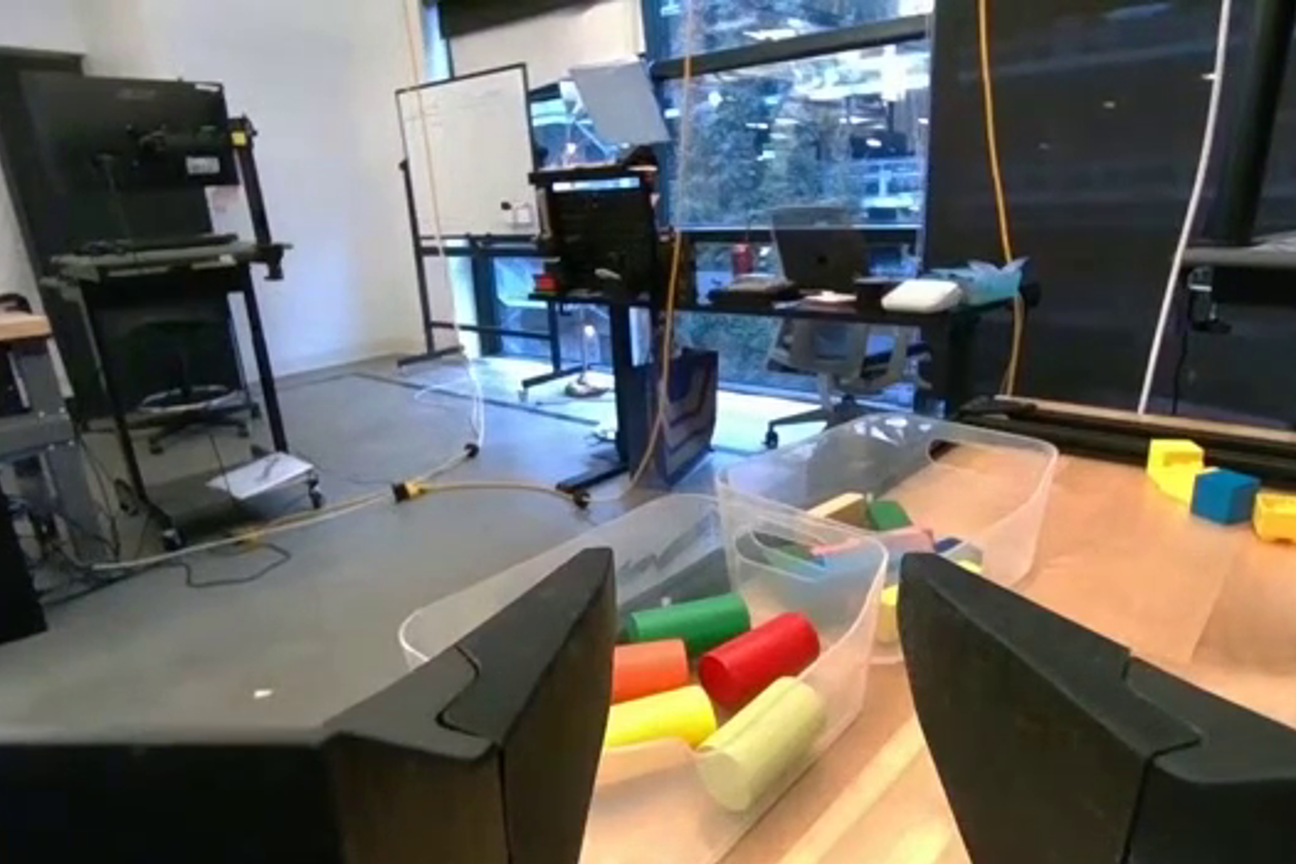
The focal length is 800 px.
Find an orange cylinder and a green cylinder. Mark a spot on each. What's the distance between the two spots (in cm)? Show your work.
Orange cylinder: pixel (650, 665), depth ≈ 37.8 cm
Green cylinder: pixel (704, 620), depth ≈ 41.1 cm
Difference in the image plane ≈ 3.1 cm
Depth difference = 41.1 - 37.8 = 3.3 cm
Total distance = sqrt(difference in the image plane^2 + depth difference^2) = sqrt(3.1^2 + 3.3^2) = 4.5 cm
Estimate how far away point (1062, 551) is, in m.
0.543
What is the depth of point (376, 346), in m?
4.863
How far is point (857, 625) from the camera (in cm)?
36.2
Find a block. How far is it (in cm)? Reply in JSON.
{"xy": [1287, 519], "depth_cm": 53.1}
